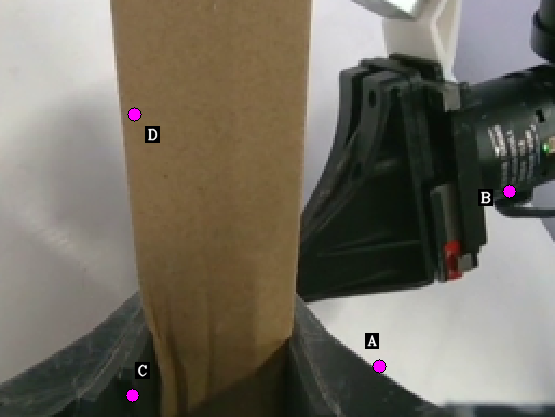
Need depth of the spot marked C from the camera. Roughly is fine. It's about 8 cm away.
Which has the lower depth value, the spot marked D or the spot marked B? That would be the spot marked D.
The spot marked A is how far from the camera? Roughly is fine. Around 37 cm.
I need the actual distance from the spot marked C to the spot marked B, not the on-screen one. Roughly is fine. 23 cm or so.
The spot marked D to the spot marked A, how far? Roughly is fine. The distance is about 32 cm.
